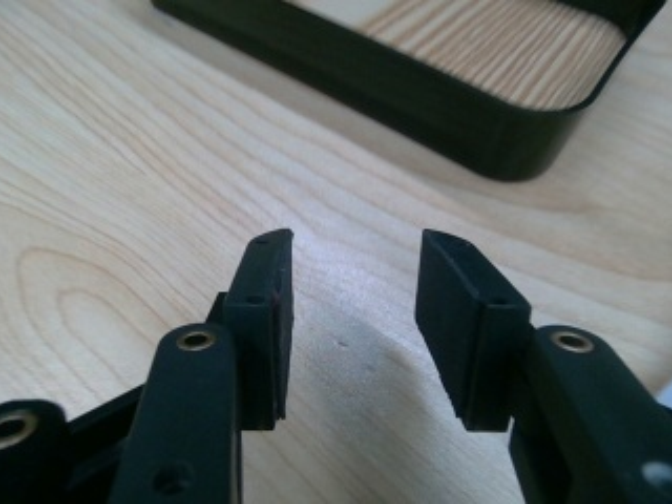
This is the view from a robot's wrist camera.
Point 668,295 lies at roughly one hundred thirty-one millimetres from the camera.
In camera coordinates, point 641,158 has a depth of one hundred fifty-nine millimetres.
From where the picture was taken, point 500,246 is about one hundred thirty-nine millimetres away.
